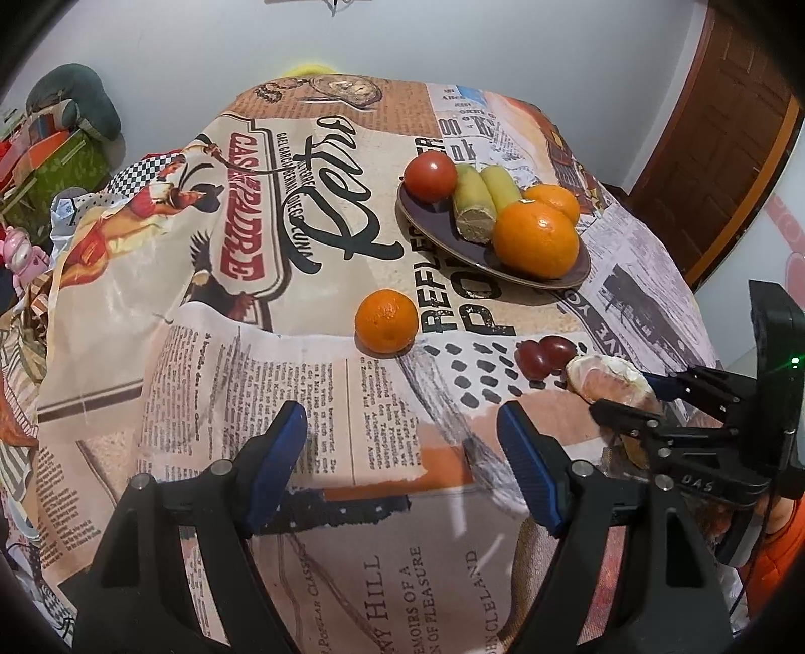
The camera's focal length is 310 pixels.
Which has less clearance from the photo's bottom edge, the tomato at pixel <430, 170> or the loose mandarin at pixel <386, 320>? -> The loose mandarin
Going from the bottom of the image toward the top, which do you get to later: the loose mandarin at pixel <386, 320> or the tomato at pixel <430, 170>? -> The tomato
